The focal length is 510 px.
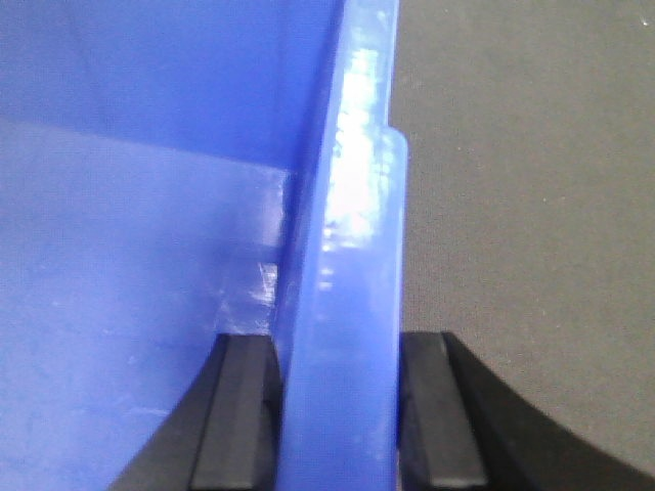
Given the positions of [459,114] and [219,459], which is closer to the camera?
[219,459]

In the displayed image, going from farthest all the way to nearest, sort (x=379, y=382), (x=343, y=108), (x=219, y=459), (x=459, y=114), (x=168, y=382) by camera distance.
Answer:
(x=459, y=114) > (x=168, y=382) > (x=343, y=108) > (x=379, y=382) > (x=219, y=459)

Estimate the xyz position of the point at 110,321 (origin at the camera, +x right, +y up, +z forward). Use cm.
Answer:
(-11.2, -4.7, 26.2)

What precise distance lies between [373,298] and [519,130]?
500 mm

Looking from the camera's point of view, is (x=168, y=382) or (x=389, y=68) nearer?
(x=389, y=68)

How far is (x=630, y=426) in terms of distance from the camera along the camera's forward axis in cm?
39.0

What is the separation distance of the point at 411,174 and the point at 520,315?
0.16 meters

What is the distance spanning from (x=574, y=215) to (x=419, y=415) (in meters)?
0.47

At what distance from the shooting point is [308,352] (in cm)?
10.0

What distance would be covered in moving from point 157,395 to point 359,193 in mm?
217

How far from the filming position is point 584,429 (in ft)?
1.26

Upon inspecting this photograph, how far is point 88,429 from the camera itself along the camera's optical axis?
253 mm

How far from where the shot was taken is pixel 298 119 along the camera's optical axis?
0.27m

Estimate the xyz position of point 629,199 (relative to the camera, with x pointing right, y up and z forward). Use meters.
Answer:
(0.311, 0.032, 0.521)

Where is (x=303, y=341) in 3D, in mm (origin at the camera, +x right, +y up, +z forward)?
(-5, -22, 101)

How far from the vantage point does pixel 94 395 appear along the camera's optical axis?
0.829 feet

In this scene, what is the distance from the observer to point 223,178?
0.31 metres

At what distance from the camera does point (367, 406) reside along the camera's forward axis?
0.315 ft

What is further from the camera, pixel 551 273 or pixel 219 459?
pixel 551 273

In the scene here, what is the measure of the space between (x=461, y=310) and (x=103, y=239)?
288 mm

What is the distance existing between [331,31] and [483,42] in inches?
18.48

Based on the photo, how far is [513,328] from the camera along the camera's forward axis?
0.43m

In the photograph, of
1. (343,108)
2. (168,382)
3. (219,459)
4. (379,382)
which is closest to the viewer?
(219,459)
